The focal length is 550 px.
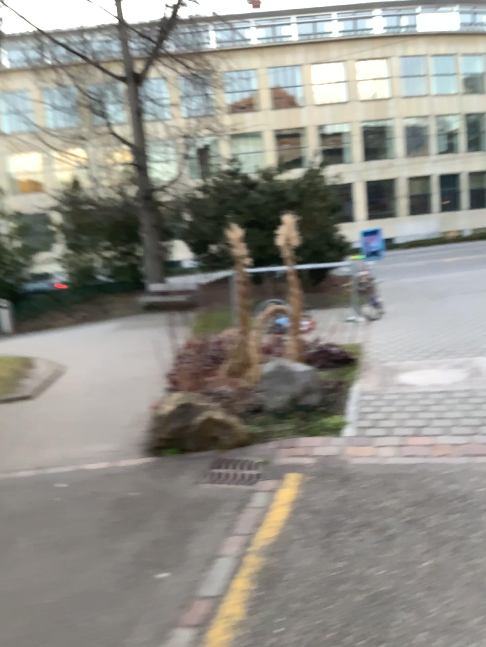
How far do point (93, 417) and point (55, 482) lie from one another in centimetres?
113

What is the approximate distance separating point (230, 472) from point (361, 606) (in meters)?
1.66

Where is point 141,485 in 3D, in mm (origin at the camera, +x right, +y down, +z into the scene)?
(-674, 1139, 3674)

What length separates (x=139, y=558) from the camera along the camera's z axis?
2.75m

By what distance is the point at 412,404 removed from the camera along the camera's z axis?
4609 mm

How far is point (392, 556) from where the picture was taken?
8.34 ft

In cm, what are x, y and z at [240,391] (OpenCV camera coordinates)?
(-1, 69, 497)

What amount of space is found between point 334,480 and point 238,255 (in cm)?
222

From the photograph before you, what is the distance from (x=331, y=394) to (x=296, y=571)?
2.45 metres

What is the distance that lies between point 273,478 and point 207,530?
77cm

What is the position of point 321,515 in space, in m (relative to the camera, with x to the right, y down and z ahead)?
(0.44, 1.10, 3.02)

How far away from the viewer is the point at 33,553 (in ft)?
9.45

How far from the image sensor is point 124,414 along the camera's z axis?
16.2 ft

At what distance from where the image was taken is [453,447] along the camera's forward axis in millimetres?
3746

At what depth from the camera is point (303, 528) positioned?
2.90m

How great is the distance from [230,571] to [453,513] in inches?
47.9

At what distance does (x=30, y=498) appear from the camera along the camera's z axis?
141 inches

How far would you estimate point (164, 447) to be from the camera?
4266 mm
